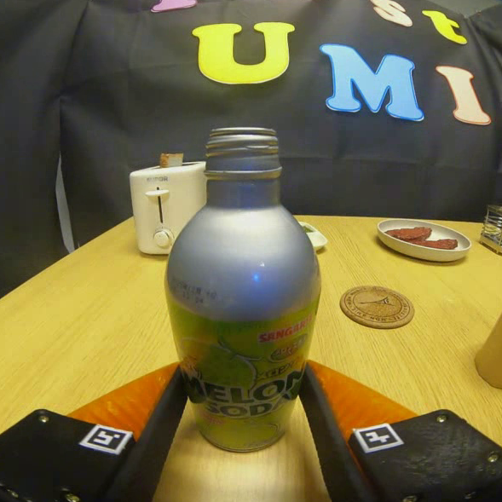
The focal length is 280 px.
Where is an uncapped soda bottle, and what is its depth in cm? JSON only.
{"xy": [244, 298], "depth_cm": 8.5}
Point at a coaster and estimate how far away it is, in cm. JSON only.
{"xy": [377, 306], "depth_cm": 30.2}
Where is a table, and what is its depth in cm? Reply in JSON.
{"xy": [66, 324], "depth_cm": 27.1}
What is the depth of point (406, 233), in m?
0.488
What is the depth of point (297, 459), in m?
0.129
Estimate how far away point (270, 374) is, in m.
0.101
